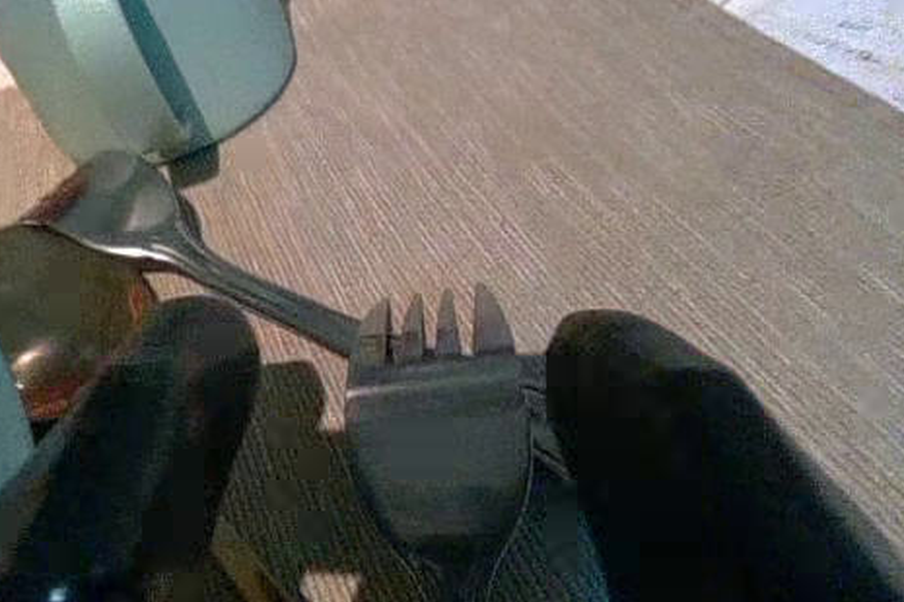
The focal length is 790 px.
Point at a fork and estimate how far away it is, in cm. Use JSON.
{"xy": [438, 437], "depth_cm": 11.2}
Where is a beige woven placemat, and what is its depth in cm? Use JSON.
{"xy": [516, 111], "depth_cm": 18.9}
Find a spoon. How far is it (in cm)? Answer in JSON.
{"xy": [119, 208], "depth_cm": 17.5}
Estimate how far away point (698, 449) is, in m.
0.070
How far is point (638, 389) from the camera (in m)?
0.082
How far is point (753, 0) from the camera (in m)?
0.197
